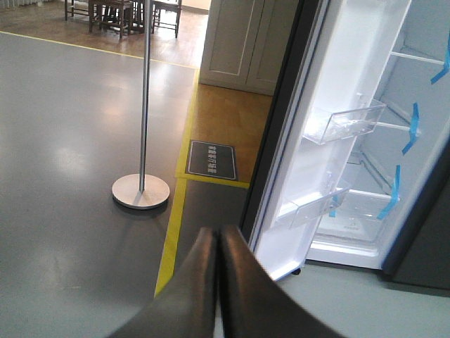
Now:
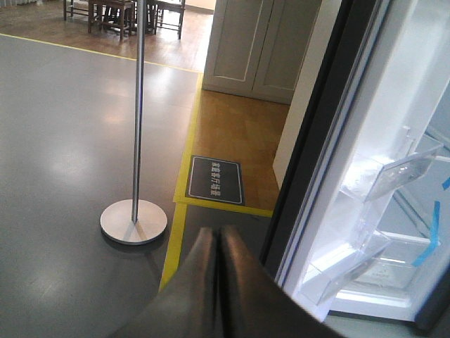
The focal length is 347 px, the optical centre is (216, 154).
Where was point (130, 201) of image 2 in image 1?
[137, 174]
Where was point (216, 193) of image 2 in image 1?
[212, 171]
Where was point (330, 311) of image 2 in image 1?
[307, 259]
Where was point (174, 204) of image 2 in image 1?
[175, 179]
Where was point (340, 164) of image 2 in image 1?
[302, 115]
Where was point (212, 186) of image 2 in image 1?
[209, 165]
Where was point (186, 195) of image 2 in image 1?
[186, 172]
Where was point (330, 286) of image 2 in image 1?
[302, 222]
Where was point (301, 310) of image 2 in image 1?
on the gripper
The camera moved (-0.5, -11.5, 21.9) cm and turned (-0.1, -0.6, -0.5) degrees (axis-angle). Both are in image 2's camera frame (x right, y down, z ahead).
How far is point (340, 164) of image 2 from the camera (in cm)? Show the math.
In image 1: (302, 115)
Lens distortion: small
With the camera's turn undone = (302, 115) rotated by (0.1, 0.6, 0.5) degrees = (306, 115)
Parallax in y = 115 - 164 = -49 px
Pixels from centre = 115 - 154 = -39 px
Depth = (focal length · move down - pixels from centre · move ahead) / parallax = (347 · (-11.5) - (-39) · 21.9) / (-49) = (-3990.5 - (-854.1)) / (-49) = -3136.4 / (-49) = 64.0 cm
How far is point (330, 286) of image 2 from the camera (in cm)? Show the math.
In image 1: (302, 222)
Lens distortion: small
With the camera's turn undone = (302, 222) rotated by (0.1, 0.6, 0.5) degrees = (305, 222)
Parallax in y = 222 - 286 = -64 px
Pixels from centre = 222 - 154 = 68 px
Depth = (focal length · move down - pixels from centre · move ahead) / parallax = (347 · (-11.5) - 68 · 21.9) / (-64) = (-3990.5 - 1489.2) / (-64) = -5479.7 / (-64) = 85.6 cm
